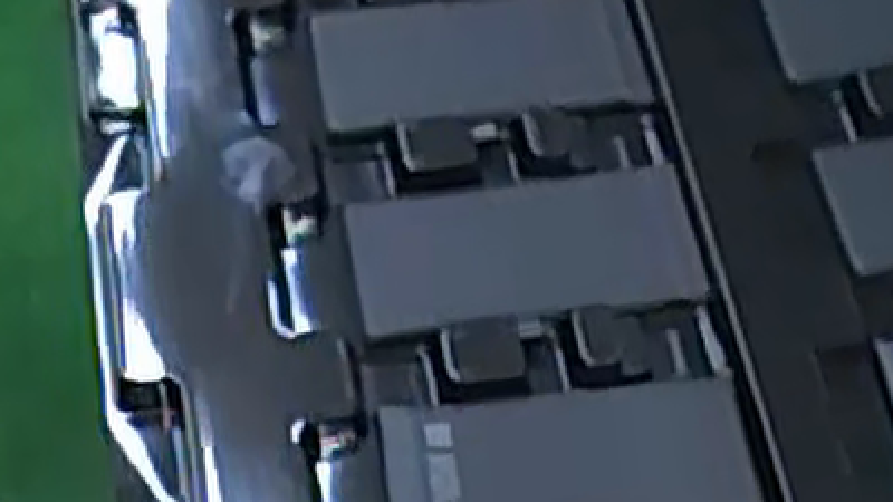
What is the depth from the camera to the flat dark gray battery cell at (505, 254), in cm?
36.8
